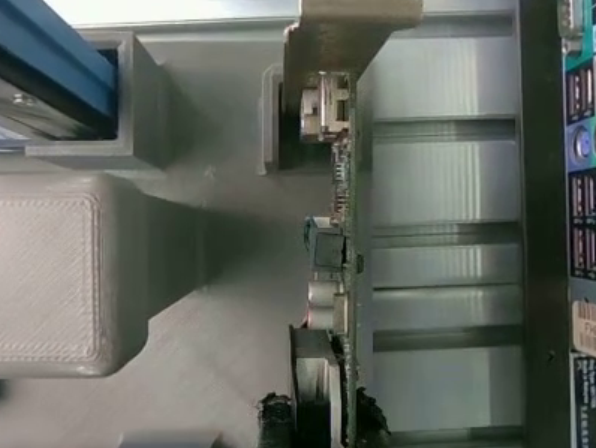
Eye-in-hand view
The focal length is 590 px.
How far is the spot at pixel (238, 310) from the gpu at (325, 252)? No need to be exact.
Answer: ~0.08 m
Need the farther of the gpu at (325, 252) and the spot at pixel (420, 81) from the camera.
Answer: the spot at pixel (420, 81)
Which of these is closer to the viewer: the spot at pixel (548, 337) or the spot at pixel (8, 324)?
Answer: the spot at pixel (8, 324)
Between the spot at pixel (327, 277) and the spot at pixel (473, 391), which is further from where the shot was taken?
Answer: the spot at pixel (473, 391)
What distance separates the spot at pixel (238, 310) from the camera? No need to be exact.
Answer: ~0.22 m
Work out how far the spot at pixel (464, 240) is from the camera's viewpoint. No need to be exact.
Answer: ~0.23 m
